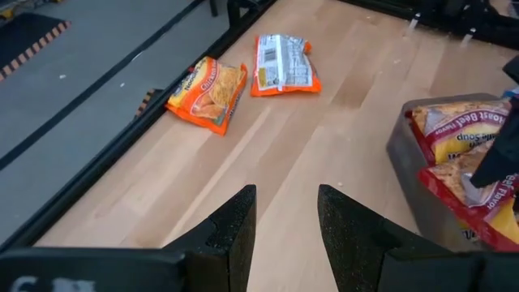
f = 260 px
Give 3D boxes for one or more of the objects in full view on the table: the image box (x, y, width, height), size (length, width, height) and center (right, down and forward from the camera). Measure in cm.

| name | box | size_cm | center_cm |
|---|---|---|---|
| orange noodle packet | [166, 57, 81, 78] | [13.3, 10.3, 4.7] | [-8.7, -9.6, 45.0] |
| orange noodle packet | [251, 34, 70, 63] | [13.0, 11.8, 3.5] | [4.7, -15.2, 48.8] |

